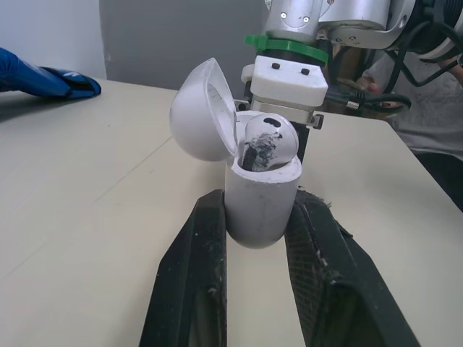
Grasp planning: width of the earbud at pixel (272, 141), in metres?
roughly 0.014 m

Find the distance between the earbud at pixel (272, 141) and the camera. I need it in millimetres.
Depth: 72 mm.

